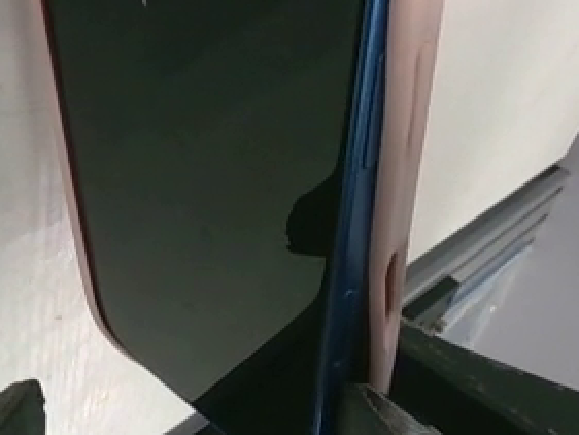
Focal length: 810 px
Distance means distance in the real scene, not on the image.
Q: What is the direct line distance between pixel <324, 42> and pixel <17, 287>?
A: Best guess: 12.0 cm.
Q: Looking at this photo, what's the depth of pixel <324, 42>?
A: Close to 11.0 cm.
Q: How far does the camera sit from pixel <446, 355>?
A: Depth: 16.9 cm.
